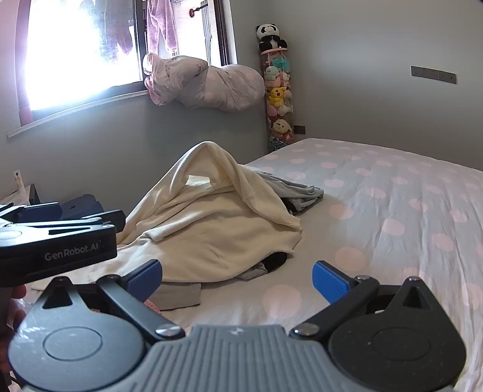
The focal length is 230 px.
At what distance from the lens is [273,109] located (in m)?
2.15

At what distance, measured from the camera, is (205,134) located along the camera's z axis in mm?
1768

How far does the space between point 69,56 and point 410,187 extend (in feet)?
6.35

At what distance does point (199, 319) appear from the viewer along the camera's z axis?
0.33 meters

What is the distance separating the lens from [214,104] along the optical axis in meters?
1.62

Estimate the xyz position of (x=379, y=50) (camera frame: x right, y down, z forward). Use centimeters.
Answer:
(115.2, -123.9, 144.0)

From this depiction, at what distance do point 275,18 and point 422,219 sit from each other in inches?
90.90

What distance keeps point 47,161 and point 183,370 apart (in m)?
1.38

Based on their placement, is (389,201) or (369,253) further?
(389,201)

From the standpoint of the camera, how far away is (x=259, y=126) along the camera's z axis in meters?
2.23

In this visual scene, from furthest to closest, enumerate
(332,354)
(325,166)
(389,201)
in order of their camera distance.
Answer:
(325,166) > (389,201) > (332,354)

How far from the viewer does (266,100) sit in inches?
85.22

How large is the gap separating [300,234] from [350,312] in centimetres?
41.3

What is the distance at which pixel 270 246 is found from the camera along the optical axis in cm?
42.3

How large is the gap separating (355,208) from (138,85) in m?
1.43

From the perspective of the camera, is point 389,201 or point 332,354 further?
point 389,201

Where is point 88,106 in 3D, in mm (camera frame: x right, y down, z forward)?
(-859, -517, 1054)

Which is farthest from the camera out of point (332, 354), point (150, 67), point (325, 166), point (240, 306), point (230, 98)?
point (230, 98)

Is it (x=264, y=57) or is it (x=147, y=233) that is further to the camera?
(x=264, y=57)

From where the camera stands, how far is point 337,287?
0.315 feet

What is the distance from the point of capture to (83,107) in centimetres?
103.0

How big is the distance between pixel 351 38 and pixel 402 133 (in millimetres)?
944

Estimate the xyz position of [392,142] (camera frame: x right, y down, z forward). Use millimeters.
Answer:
(1304, -473, 1689)
